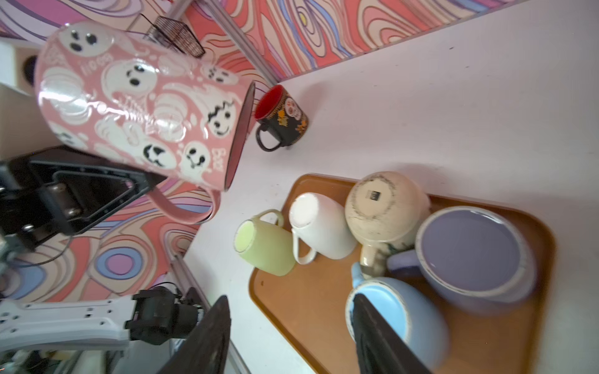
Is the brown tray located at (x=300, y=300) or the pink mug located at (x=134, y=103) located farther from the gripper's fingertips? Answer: brown tray
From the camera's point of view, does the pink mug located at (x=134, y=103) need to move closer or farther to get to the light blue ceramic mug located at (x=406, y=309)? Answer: farther
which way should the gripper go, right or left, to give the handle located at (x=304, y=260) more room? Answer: left
